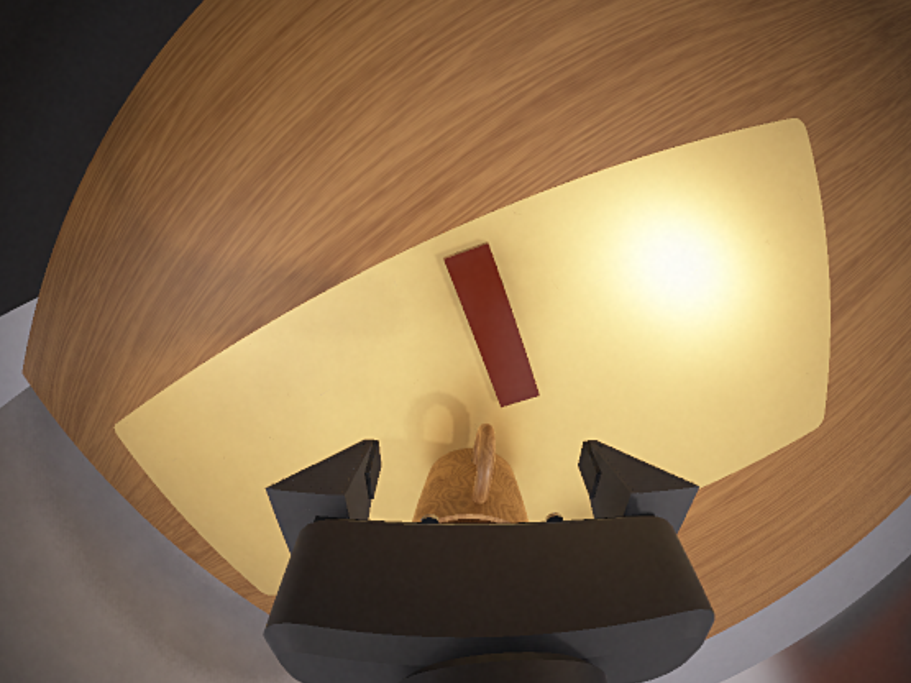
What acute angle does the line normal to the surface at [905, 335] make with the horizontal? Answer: 90 deg.
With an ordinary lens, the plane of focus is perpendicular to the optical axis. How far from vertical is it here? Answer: 67 deg.
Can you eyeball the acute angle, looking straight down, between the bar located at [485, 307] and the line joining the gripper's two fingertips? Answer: 69 deg.
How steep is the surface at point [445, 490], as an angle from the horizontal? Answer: 84 deg.
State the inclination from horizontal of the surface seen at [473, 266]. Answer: 0 deg.
